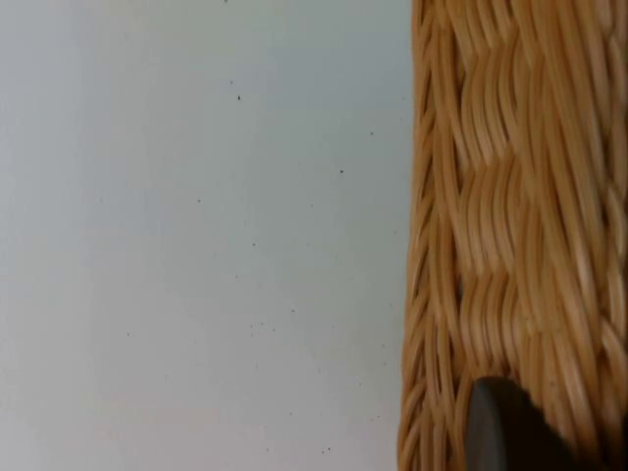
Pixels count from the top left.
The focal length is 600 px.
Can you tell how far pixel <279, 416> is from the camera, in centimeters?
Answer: Approximately 22.7 cm.
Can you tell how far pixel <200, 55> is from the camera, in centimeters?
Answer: Approximately 23.7 cm.
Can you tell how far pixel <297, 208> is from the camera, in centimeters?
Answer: Approximately 24.2 cm.
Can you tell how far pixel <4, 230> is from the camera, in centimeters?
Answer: Approximately 20.3 cm.
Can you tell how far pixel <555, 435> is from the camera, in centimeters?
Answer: Approximately 9.3 cm.
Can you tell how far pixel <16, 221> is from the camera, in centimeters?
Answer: Approximately 20.5 cm.
